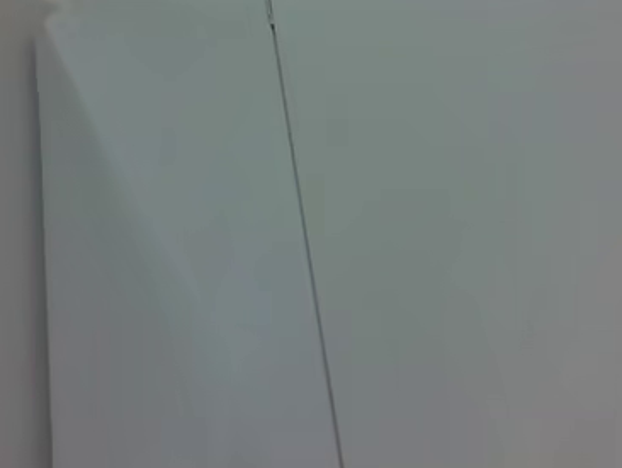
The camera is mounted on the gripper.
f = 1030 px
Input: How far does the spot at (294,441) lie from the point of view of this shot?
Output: I'd say 793 mm.
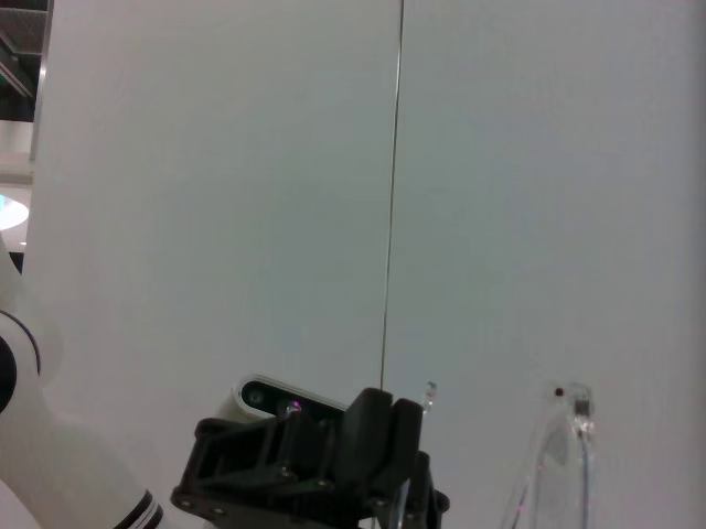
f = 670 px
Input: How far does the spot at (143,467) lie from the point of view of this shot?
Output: I'd say 704 mm.
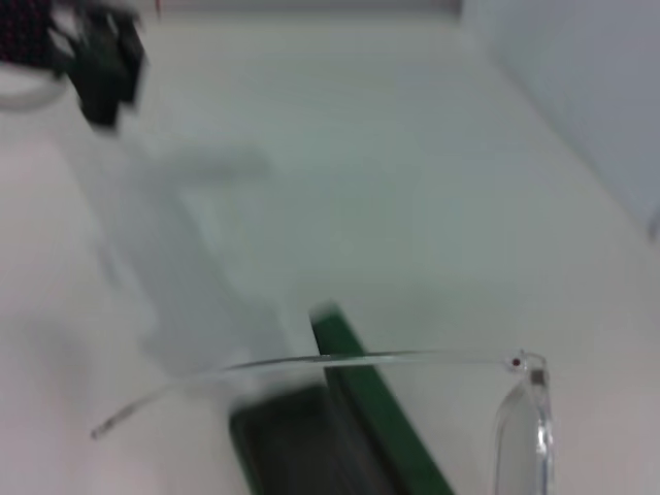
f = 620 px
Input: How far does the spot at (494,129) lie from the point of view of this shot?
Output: I'd say 646 mm.
